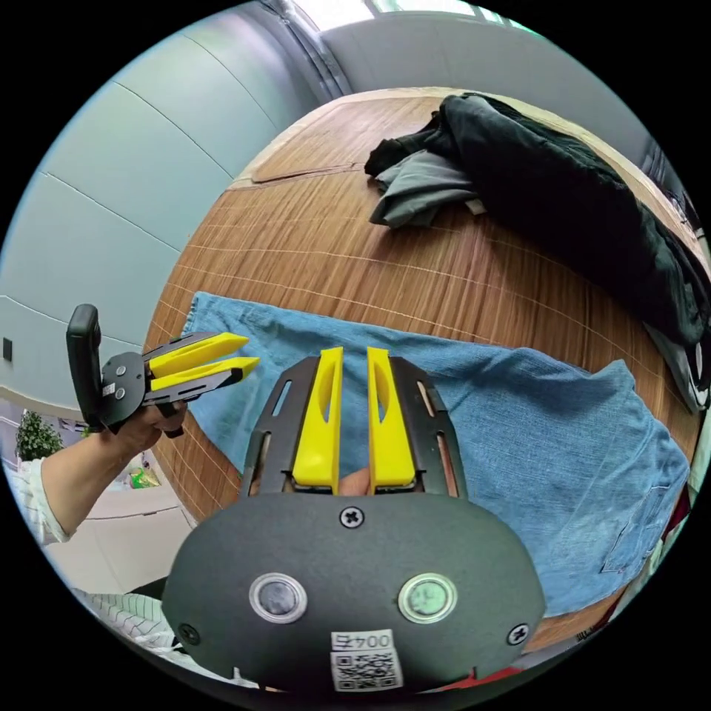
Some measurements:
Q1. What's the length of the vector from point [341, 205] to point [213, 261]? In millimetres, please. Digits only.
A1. 366

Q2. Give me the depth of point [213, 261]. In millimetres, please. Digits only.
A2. 431

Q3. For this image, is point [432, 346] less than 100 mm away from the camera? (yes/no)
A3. no

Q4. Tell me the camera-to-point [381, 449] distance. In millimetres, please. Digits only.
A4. 69

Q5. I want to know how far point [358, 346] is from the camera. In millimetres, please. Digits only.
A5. 247

